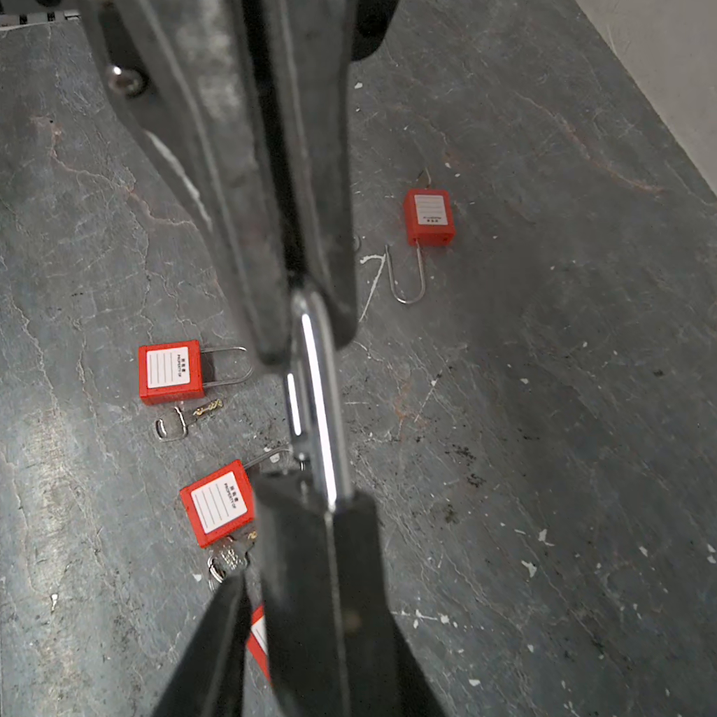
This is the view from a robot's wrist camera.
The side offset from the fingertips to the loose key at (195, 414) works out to 0.075 m left.
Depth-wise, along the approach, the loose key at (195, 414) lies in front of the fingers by 0.231 m.
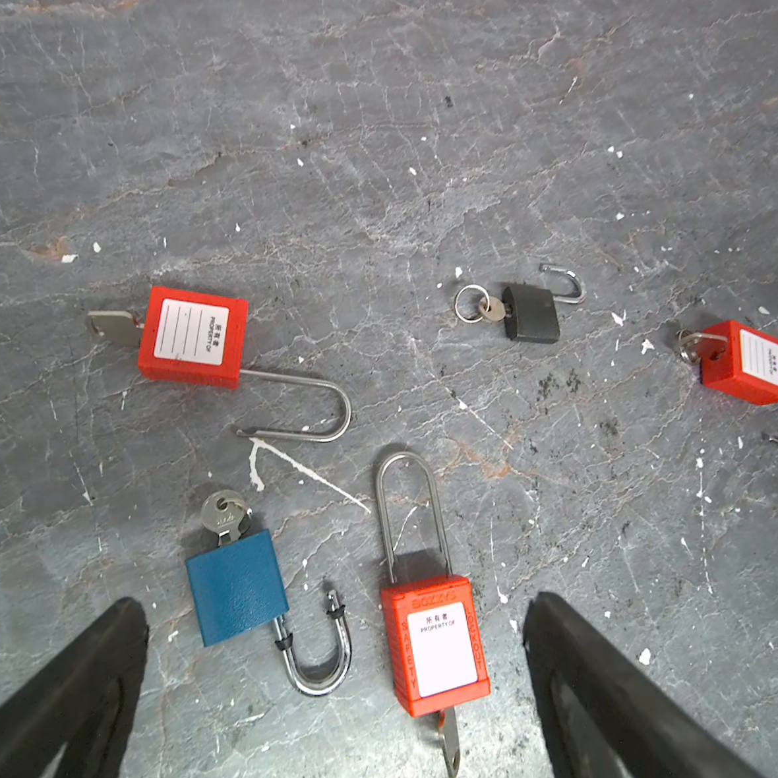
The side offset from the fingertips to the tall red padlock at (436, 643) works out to 0.045 m right.
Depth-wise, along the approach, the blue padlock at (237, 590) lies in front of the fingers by 0.071 m.
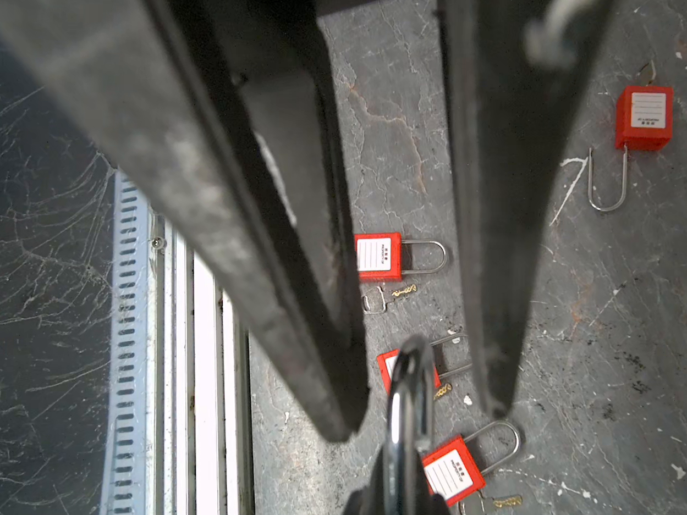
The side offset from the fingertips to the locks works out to 0.011 m left.
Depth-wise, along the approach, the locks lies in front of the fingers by 0.245 m.
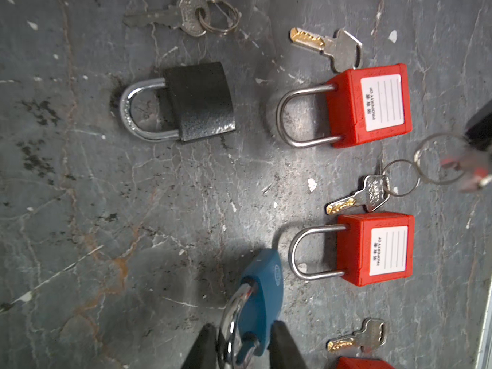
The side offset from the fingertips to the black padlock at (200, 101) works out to 0.018 m left.
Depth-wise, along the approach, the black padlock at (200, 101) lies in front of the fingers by 0.061 m.
